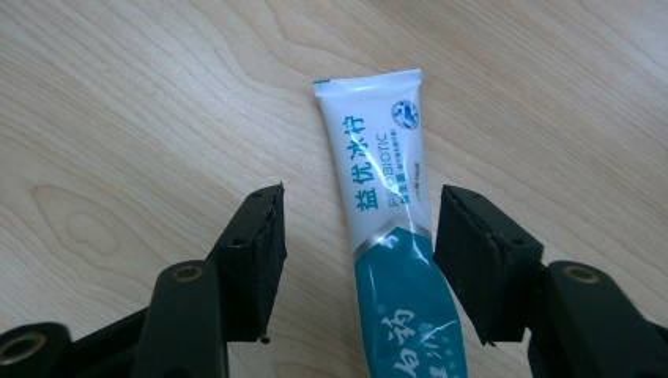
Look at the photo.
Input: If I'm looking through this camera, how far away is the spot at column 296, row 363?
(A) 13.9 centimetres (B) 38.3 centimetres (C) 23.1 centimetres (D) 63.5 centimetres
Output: A
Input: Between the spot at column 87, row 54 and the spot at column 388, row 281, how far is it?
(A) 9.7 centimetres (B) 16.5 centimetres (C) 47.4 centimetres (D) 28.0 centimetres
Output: B
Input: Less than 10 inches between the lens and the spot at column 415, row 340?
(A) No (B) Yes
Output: B
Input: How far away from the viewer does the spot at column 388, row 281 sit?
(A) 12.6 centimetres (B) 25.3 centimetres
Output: A
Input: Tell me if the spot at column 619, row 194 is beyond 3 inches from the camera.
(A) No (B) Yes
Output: B
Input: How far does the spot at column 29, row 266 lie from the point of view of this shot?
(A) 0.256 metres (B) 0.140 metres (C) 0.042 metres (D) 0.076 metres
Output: B
